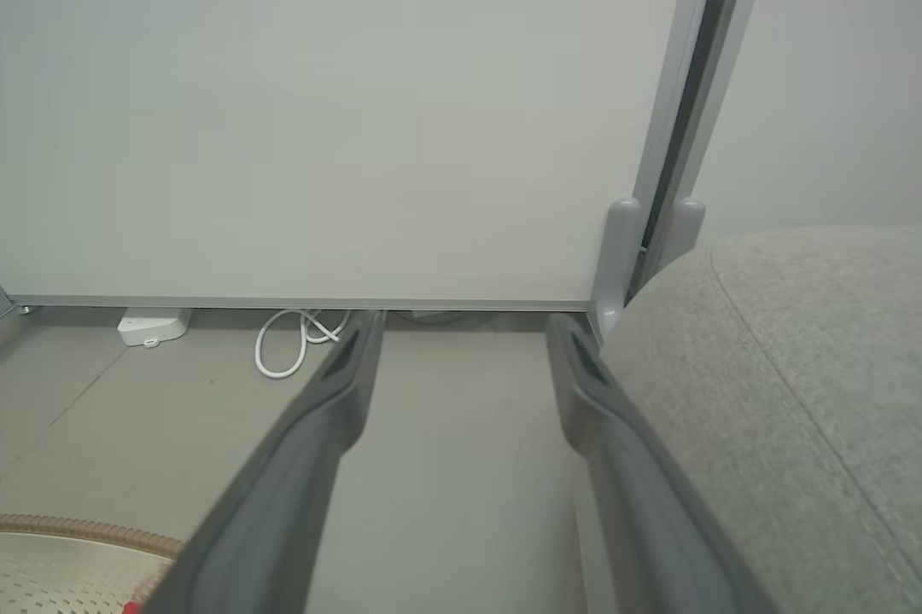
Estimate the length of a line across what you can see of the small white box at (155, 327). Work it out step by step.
True size ≈ 10.2 cm
Edge pixels: (118, 326), (186, 328)
Size in the image = √((186 - 118)² + (328 - 326)²) = 68 px
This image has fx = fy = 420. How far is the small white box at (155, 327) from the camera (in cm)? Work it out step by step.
Depth = focal length · true size / size in the image = 420 · 10.2 / 68 = 63.0 cm
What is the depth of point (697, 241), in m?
0.56
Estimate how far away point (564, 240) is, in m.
0.56
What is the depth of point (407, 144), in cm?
48.6
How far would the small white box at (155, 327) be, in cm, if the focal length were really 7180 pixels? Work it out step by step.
Depth = focal length · true size / size in the image = 7180 · 10.2 / 68 = 1077.0 cm
